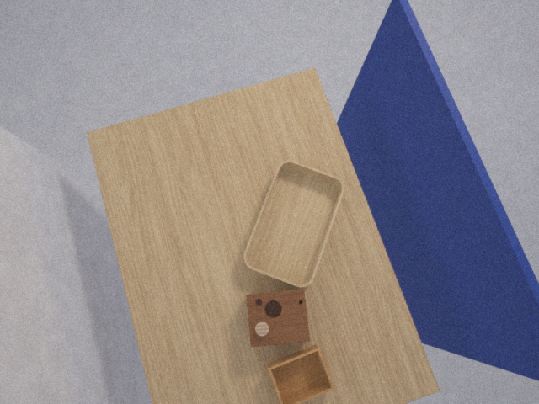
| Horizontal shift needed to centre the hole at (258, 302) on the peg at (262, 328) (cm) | 6.0 centimetres |
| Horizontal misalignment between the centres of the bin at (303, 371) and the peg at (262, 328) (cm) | 14.6 centimetres |
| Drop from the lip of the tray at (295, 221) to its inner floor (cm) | 4.8 centimetres |
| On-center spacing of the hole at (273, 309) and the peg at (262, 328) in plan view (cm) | 5.1 centimetres |
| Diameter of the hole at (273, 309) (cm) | 4.1 centimetres |
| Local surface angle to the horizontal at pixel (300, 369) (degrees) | 0 deg |
